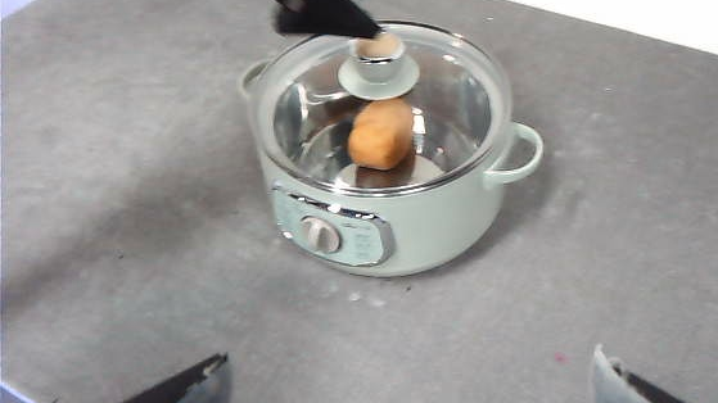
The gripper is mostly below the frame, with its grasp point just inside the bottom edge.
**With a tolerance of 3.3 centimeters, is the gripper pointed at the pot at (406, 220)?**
No

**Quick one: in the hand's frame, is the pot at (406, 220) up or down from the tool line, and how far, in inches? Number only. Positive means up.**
-3.0

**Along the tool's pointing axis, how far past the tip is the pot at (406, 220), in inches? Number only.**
14.4

